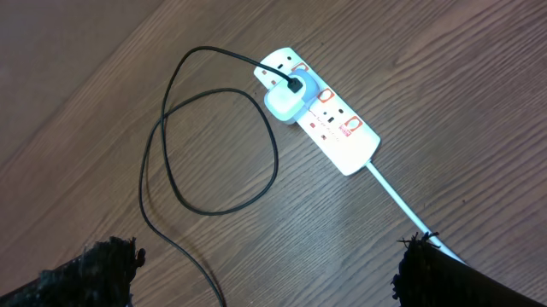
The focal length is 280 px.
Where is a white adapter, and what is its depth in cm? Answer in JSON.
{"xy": [312, 107], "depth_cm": 37.2}
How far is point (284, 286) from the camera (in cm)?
38.0
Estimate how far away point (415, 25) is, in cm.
37.0
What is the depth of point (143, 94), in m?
0.50
